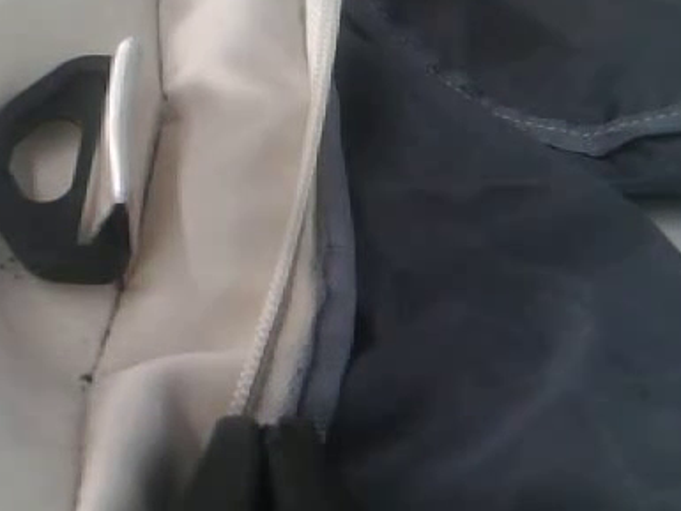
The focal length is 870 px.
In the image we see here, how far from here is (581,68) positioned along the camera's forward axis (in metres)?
0.30

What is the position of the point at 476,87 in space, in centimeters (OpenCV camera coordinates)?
(4.3, -5.3, 28.2)

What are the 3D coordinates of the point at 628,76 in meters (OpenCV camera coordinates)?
(0.093, -0.058, 0.297)

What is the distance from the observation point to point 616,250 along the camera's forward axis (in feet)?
0.64

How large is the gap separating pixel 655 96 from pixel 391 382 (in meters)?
0.17

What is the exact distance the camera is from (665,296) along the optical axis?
18.9 centimetres

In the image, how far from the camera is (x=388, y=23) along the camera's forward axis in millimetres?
266

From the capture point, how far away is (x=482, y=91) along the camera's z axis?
0.28 meters

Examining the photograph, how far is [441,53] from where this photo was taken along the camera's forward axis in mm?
276

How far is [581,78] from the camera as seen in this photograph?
298mm

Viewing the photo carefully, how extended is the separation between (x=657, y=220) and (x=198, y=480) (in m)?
0.21

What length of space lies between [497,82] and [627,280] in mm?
113

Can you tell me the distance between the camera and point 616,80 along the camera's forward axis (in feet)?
0.97

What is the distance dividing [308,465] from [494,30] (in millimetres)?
223

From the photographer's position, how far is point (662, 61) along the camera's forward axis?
0.991 ft

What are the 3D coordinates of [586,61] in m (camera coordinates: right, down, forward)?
(0.082, -0.066, 0.306)
